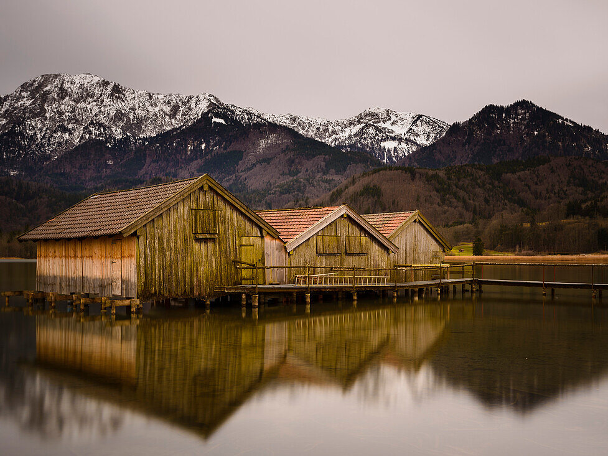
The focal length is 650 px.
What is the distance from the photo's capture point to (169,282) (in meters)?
29.4

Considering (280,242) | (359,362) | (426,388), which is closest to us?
(426,388)

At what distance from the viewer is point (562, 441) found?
1107 cm

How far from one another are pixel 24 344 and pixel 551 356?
54.3ft

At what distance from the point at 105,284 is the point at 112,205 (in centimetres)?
517

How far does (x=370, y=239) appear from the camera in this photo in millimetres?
39703

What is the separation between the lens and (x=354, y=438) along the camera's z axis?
436 inches

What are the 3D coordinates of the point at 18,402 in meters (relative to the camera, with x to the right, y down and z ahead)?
(-5.88, 3.59, 13.27)

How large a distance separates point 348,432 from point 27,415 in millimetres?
6106

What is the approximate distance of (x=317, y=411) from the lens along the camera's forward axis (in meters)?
12.5

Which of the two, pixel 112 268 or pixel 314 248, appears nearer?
pixel 112 268

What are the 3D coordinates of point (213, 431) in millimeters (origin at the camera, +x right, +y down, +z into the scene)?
(-1553, 3501, 11154)

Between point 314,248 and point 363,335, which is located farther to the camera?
point 314,248

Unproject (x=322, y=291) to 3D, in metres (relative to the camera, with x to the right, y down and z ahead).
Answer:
(1.00, 3.41, 34.87)

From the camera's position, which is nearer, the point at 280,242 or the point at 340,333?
the point at 340,333

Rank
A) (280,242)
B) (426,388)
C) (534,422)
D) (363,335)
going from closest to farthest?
(534,422) → (426,388) → (363,335) → (280,242)

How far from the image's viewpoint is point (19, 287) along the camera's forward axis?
52224 mm

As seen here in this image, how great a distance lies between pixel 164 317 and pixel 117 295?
2681 mm

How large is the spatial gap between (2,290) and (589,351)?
1693 inches

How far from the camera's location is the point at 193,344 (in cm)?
2008

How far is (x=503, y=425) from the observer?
38.7 feet

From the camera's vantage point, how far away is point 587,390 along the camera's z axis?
48.1 feet

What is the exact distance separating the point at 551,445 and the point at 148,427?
22.5ft
